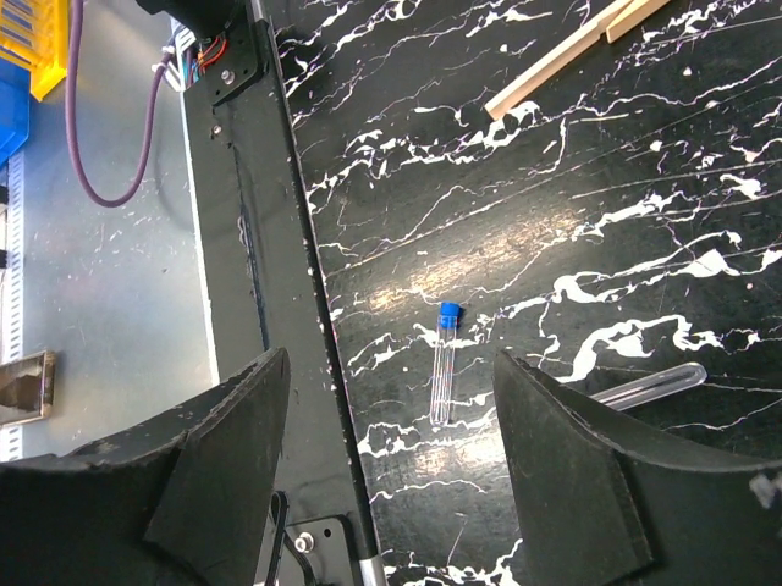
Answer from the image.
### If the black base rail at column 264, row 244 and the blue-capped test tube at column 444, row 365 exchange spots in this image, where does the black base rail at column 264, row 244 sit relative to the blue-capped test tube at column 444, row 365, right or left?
Right

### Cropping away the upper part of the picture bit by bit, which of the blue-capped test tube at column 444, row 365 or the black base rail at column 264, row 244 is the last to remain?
The blue-capped test tube

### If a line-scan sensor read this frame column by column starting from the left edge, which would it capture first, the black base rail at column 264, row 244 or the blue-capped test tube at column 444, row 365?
The black base rail

